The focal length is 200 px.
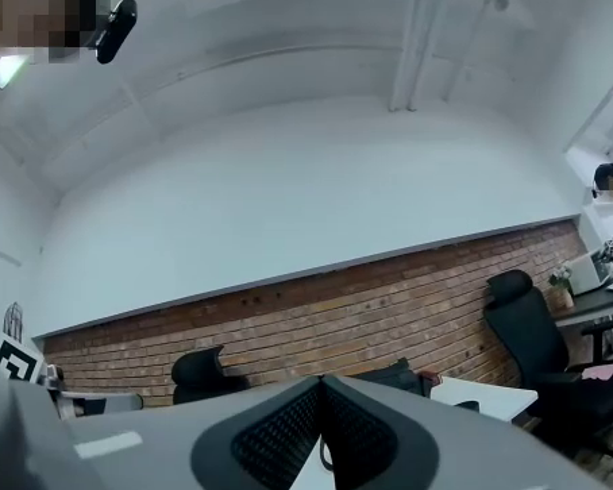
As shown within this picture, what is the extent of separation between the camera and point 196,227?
3.784 feet

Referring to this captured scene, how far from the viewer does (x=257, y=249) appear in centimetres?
104.6

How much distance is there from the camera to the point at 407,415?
53 mm

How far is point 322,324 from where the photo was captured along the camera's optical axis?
0.963 metres

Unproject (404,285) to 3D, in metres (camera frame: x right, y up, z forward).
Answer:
(0.536, -0.212, 1.021)

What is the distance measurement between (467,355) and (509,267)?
71.9 centimetres

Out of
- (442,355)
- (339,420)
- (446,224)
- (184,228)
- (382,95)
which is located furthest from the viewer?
(382,95)

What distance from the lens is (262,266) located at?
99.5cm

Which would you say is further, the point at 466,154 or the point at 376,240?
the point at 466,154

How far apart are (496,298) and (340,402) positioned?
1264 millimetres

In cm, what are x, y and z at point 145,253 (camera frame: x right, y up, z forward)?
(-100.2, -1.9, 110.6)

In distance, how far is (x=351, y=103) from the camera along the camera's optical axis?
1.732m

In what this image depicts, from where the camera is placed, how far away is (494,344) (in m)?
0.791

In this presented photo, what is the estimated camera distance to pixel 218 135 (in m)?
1.600

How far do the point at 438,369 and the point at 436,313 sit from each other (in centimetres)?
29.7

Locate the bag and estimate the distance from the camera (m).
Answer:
(394, 374), 0.526 m

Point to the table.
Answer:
(496,401)

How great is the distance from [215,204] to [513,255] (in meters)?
2.047

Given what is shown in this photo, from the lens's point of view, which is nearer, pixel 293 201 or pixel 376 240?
pixel 376 240
